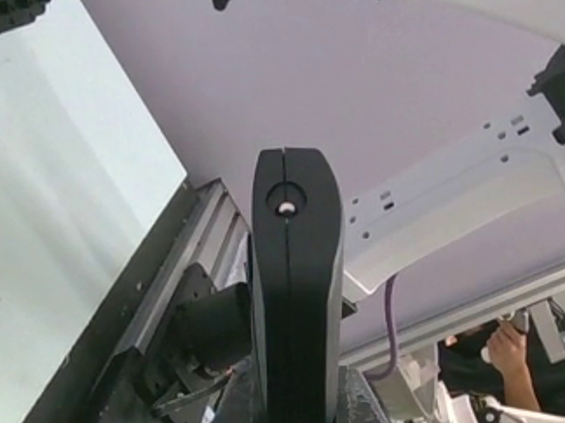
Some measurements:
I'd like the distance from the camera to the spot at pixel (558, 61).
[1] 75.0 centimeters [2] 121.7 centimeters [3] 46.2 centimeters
[3] 46.2 centimeters

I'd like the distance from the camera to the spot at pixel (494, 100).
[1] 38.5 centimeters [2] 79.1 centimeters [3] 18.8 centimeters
[2] 79.1 centimeters

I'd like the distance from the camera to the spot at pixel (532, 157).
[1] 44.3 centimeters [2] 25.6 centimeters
[1] 44.3 centimeters

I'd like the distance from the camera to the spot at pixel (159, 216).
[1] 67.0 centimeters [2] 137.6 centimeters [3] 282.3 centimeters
[1] 67.0 centimeters

